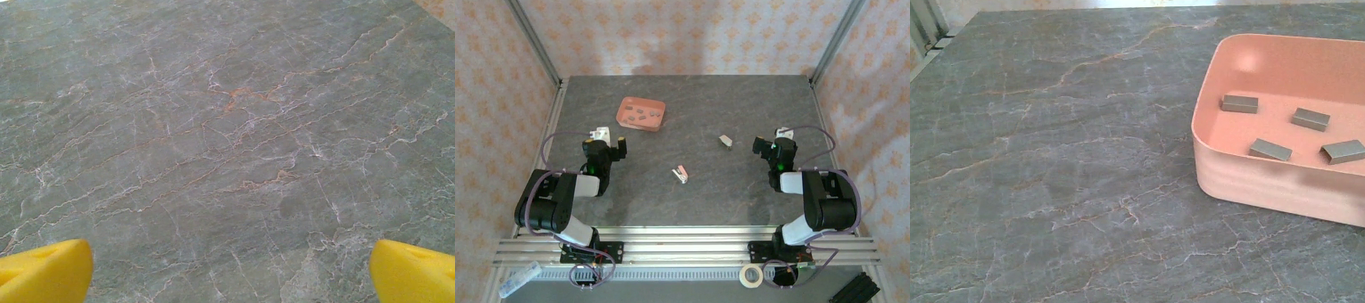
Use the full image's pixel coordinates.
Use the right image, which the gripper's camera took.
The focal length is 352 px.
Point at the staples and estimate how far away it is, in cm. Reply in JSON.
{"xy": [1271, 150], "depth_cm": 22.6}
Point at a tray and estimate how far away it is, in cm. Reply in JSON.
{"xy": [1279, 185], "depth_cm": 18.1}
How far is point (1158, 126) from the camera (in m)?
0.26
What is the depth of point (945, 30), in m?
0.44
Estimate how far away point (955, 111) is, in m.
0.29
